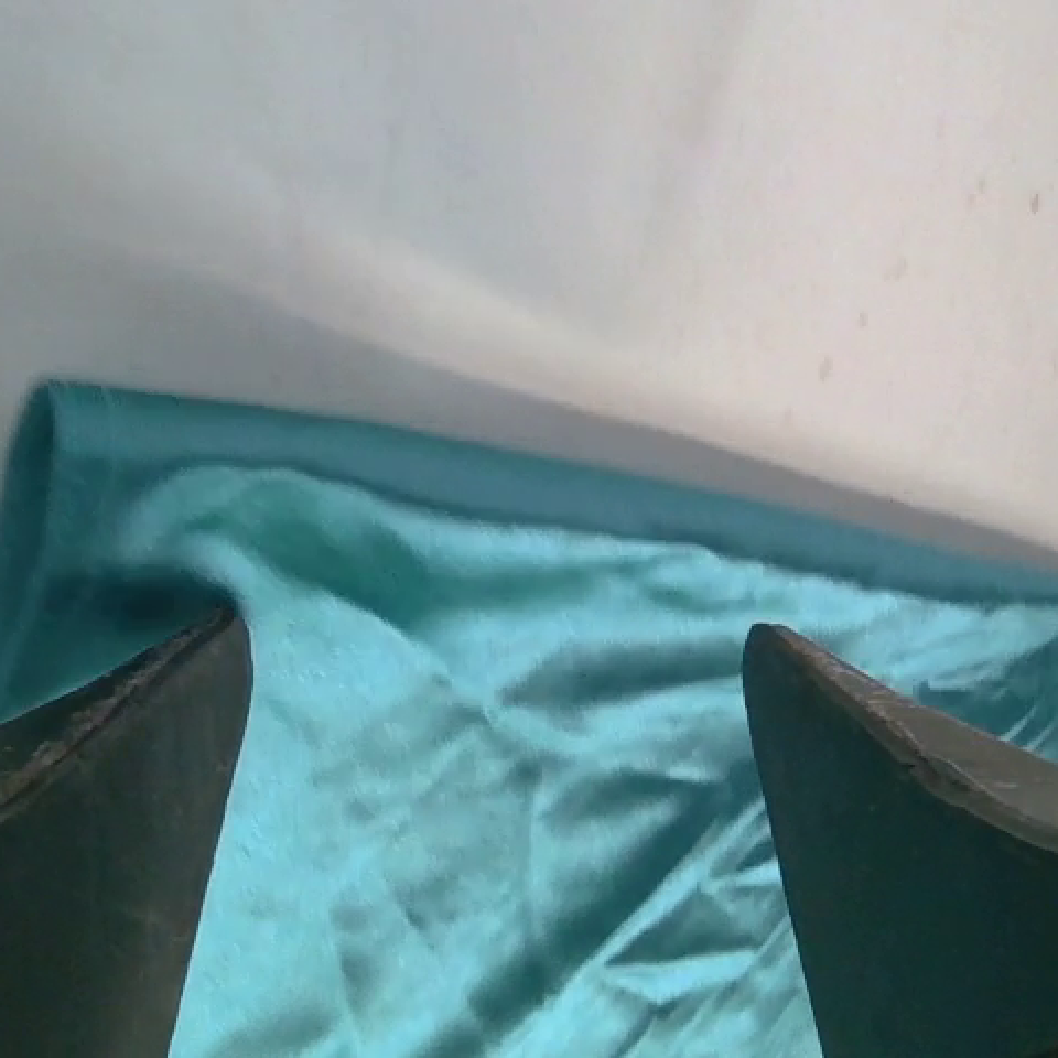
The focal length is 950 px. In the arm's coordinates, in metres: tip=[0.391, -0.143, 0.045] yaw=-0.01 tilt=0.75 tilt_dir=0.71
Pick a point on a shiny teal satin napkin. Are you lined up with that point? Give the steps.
Shiny teal satin napkin: pixel (494, 891)
Where the gripper would land, going straight down: (399, 577)
Offset right in the picture ≈ 0.022 m
Offset up in the picture ≈ -0.092 m
Picture right, in the arm's axes = (cos(yaw), sin(yaw)) = (cos(-0.01), sin(-0.01)) = (1.000, -0.010)
Picture up, in the arm's axes = (-sin(yaw), cos(yaw)) = (0.010, 1.000)
Move = offset right * picture right + offset up * picture up = 0.022 * (1.000, -0.010) + (-0.092) * (0.010, 1.000) = (0.021, -0.092) m
Goal = tip + move = (0.391, -0.143) + (0.021, -0.092) = (0.412, -0.235) m
Distance to move = sqrt(0.021^2 + (-0.092)^2) = 0.094 m
Lined up (within 0.02 m)? 0.094 >= 0.02, so no
